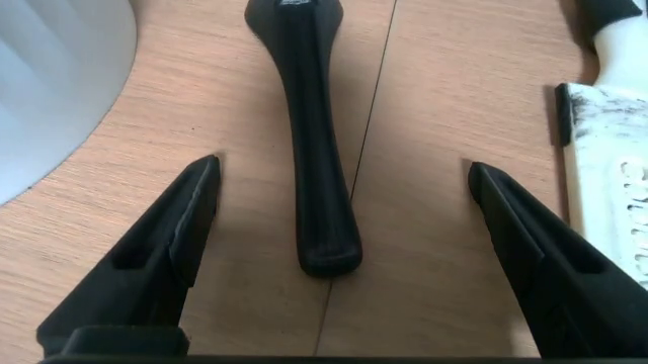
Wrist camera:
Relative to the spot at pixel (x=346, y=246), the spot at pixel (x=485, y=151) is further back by 0.025 meters.
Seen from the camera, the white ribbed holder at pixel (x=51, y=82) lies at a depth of 0.135 meters.
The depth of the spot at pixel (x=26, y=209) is 0.148 meters.
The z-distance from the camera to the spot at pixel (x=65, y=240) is 0.144 meters.
